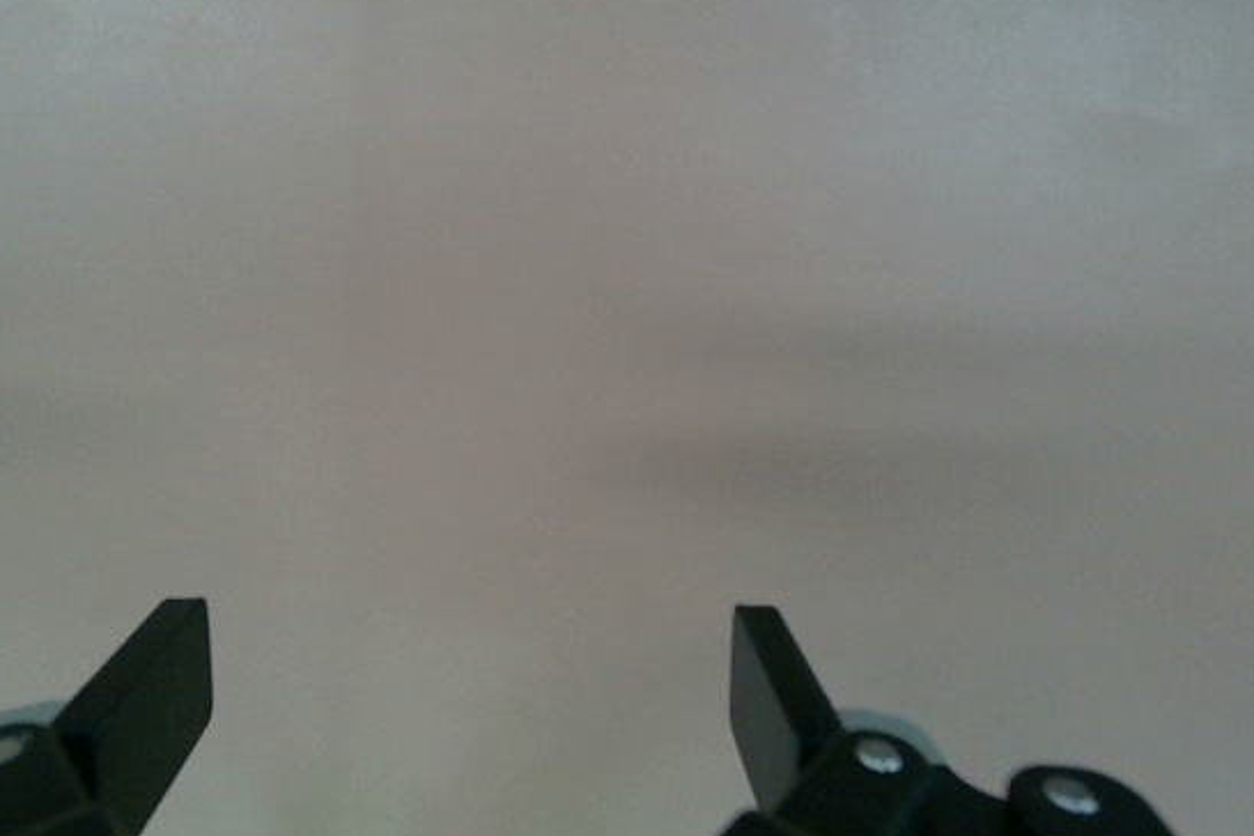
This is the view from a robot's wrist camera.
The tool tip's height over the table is 41.6 centimetres.
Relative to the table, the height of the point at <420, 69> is 0.0 centimetres.
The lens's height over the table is 56.6 centimetres.
